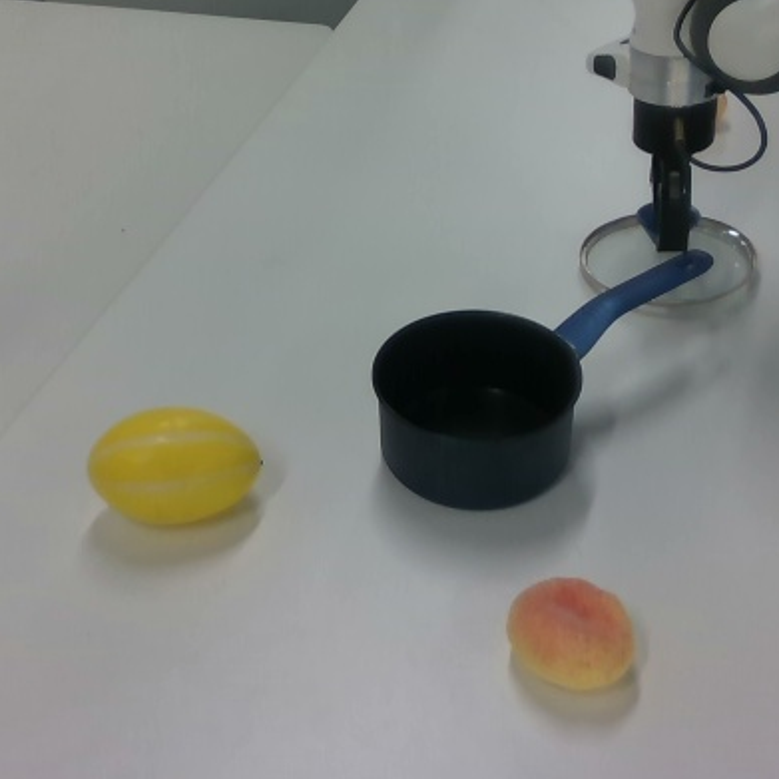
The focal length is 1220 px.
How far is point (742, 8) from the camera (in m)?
0.94
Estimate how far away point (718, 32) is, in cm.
95.1
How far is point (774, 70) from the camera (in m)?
0.94
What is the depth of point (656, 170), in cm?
116.1
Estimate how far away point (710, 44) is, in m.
0.96
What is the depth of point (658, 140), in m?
1.13
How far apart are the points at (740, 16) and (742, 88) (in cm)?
6.6
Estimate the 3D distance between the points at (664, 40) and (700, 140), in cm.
10.8
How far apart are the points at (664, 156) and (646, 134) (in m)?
0.03
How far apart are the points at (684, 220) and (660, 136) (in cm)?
8.2
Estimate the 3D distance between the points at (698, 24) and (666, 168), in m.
0.19
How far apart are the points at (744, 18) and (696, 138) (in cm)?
19.6
